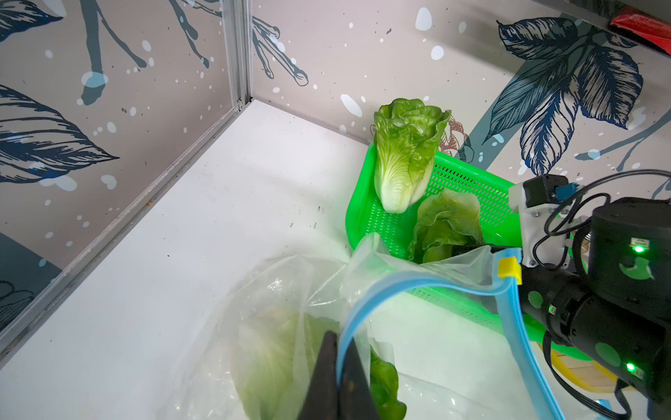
Tell me the distance from the camera to the spot at pixel column 565, row 342. Report lengths in cm.
21.5 cm
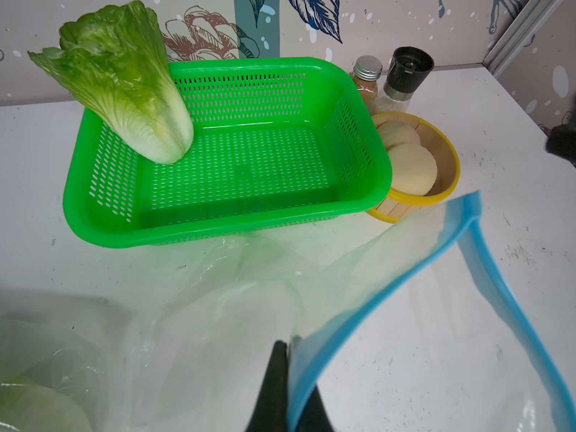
Tell me the distance from the camera to the spot at pixel column 62, row 228. Report lengths in cm.
33.4 cm
